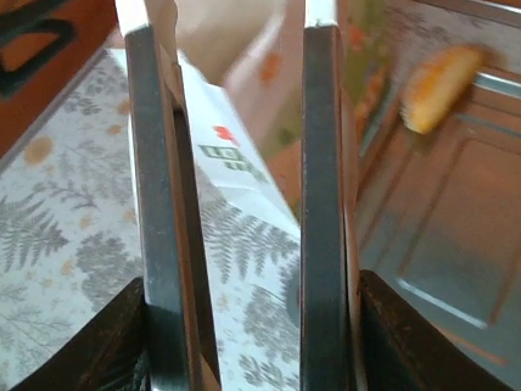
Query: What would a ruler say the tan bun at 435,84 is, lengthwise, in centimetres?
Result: Estimated 10.7 cm.
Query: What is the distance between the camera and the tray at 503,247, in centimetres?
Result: Estimated at 44.2 cm.
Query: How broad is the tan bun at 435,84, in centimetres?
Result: Best guess: 5.1 cm.
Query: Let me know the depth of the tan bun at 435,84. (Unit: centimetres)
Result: Estimated at 48.3 cm.
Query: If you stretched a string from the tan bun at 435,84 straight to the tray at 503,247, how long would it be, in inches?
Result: Estimated: 6.7 in.
